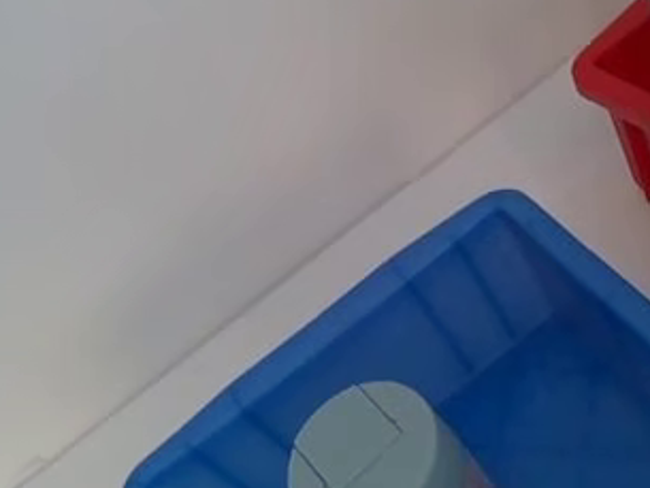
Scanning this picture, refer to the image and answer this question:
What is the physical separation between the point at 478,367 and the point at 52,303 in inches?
7.71

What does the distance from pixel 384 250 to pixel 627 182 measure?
0.12 meters

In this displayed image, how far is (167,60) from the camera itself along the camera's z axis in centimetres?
36.5

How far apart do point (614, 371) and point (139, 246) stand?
0.727ft

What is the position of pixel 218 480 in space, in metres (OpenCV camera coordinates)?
(-0.037, 0.085, 0.307)

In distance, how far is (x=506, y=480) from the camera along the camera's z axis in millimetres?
304

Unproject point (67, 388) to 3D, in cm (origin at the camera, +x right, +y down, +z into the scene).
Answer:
(-12.3, 7.1, 42.7)

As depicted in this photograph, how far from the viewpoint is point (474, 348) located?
333 millimetres

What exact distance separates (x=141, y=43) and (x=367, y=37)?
103 mm

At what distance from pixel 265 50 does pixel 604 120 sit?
0.549 feet

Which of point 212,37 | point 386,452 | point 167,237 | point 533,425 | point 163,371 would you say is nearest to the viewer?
point 386,452

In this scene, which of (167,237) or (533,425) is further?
(167,237)

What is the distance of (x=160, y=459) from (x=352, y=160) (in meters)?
0.19

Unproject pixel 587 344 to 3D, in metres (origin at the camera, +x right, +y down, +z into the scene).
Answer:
(0.103, 0.039, 0.318)

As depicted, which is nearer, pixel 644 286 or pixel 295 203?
pixel 644 286

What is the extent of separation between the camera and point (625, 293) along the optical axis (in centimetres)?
24.6

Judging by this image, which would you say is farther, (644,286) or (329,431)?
(644,286)

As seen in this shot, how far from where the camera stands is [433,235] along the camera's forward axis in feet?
1.00

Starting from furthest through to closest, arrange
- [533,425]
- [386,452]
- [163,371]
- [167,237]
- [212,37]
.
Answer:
[163,371] > [167,237] > [212,37] > [533,425] > [386,452]

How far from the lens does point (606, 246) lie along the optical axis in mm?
354

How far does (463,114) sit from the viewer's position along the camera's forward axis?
443mm

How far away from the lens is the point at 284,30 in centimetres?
37.9

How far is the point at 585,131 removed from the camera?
0.41 metres
